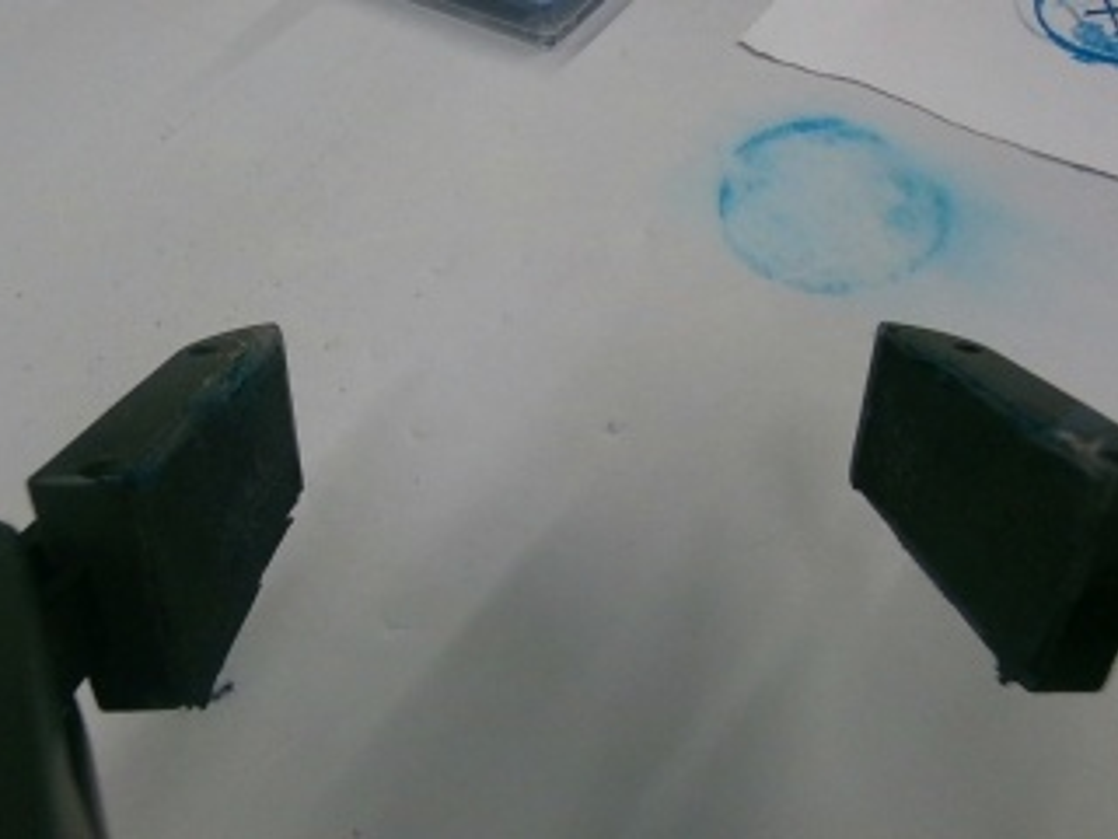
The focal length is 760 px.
Input: Would you say the stain at 833,211 is wider than 0.08 meters? True or false?
Output: False
Input: Checking: how far is the stain at 833,211 from my camera right now? Reply in plain English.
Output: The stain at 833,211 is at a depth of 0.155 meters.
